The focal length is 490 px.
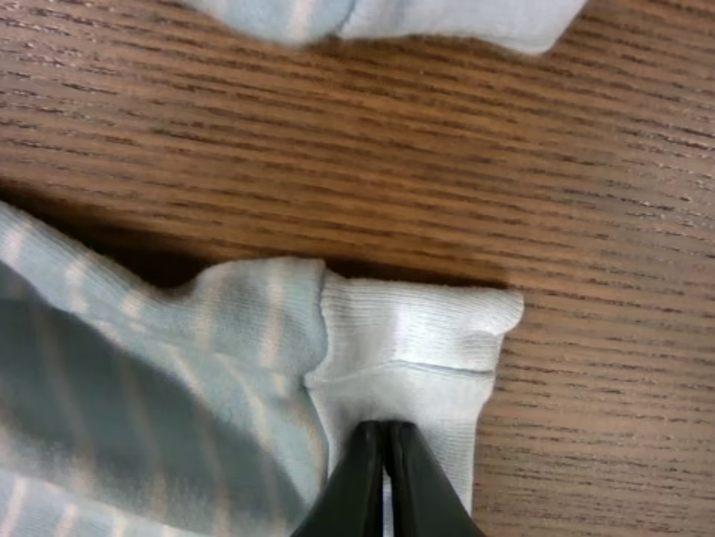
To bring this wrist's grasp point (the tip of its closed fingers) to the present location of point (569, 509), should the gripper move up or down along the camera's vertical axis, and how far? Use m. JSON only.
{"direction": "down", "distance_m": 0.020}

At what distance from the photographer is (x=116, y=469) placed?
9.4cm

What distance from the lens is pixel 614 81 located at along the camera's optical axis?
0.230 feet

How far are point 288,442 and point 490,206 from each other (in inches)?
2.24

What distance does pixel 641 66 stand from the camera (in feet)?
0.23

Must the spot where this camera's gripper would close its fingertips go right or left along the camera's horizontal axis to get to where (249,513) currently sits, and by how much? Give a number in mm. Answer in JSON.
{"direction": "left", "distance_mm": 29}

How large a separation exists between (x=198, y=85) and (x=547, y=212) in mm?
58

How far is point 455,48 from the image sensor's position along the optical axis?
0.07 m

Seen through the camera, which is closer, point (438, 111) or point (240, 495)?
point (438, 111)

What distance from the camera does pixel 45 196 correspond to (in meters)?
0.08

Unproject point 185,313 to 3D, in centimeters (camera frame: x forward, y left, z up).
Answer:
(8.2, 2.8, -0.7)

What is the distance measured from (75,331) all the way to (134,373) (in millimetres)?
12

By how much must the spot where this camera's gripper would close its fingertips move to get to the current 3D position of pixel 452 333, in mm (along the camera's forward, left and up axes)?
(-11, -9, 23)

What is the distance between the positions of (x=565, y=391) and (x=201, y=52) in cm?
8.7

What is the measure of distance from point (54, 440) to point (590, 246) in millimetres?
102

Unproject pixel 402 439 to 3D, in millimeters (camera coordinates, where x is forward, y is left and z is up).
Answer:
(81, -8, -29)

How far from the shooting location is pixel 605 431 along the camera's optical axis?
0.10 m

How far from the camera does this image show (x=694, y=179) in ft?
0.25

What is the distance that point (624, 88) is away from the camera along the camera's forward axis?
2.77 inches

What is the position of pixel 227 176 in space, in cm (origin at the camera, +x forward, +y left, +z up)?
(7.7, 2.0, 1.4)

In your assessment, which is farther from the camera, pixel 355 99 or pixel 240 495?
pixel 240 495

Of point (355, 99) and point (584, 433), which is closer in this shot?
point (355, 99)

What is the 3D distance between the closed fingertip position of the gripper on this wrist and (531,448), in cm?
2.9

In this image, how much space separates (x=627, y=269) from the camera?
82 mm

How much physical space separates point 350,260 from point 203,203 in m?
0.03
